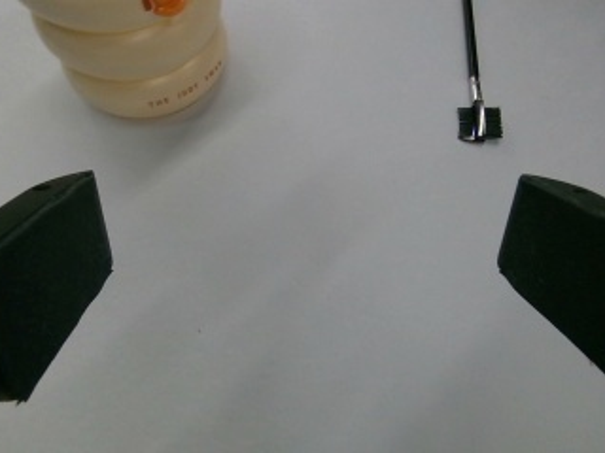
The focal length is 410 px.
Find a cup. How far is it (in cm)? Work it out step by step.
Position in the image: (135, 59)
Edge pixels: (59, 59), (225, 59)
Size in pixels = 225 - 59 = 166 px
Physical size ≈ 9.2 cm
Depth = focal length · physical size / size in pixels = 410 · 9.2 / 166 = 22.7 cm
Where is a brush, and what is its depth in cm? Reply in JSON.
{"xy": [475, 85], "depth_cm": 27.0}
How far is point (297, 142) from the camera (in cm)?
25.3
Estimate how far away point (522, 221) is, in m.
0.085
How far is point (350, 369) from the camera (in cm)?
20.0
